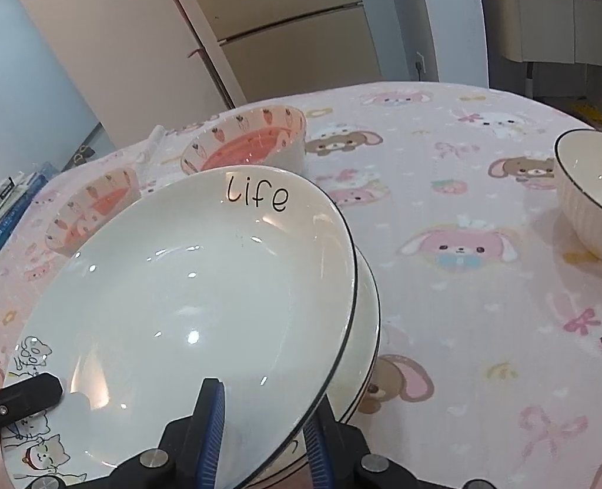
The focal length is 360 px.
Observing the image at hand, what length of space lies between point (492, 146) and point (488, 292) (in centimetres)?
18.1

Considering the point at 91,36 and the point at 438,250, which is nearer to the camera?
the point at 438,250

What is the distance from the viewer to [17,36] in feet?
7.326

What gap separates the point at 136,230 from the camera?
0.210 m

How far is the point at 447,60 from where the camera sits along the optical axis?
4.022 ft

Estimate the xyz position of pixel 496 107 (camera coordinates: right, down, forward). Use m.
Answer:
(0.237, -0.172, 0.368)

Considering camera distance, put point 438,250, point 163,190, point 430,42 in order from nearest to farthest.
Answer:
point 163,190 → point 438,250 → point 430,42

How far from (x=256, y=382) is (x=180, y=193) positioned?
0.128 m

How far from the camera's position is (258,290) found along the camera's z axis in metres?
0.164

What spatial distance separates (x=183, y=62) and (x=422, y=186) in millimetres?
1666

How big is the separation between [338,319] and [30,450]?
0.524ft

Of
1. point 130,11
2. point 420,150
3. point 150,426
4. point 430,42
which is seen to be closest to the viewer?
point 150,426

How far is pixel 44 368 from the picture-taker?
6.48 inches

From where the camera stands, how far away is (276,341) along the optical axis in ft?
0.460

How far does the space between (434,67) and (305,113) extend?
44.87 inches

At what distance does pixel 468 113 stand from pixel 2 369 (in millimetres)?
605

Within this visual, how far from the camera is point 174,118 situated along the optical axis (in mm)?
1789

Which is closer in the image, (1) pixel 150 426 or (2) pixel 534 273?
(1) pixel 150 426

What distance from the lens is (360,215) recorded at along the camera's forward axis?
289mm

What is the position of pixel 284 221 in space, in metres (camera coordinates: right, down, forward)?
(-0.008, -0.011, 0.174)

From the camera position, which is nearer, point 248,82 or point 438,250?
point 438,250

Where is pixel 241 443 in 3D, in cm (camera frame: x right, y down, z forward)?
(-1.7, 6.0, 9.7)

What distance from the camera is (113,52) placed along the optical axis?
147.6 cm
